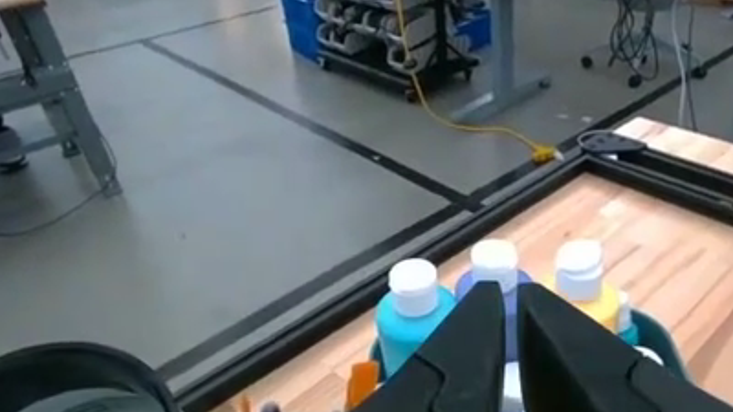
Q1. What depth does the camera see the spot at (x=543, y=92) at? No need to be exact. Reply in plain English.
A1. About 3.1 meters.

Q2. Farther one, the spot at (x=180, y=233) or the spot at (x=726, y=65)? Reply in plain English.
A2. The spot at (x=726, y=65) is more distant.

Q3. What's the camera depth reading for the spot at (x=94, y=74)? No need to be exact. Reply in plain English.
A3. The spot at (x=94, y=74) sits about 4.1 meters away.

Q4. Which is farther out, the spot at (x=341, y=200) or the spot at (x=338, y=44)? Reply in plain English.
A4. Looks like the spot at (x=338, y=44).

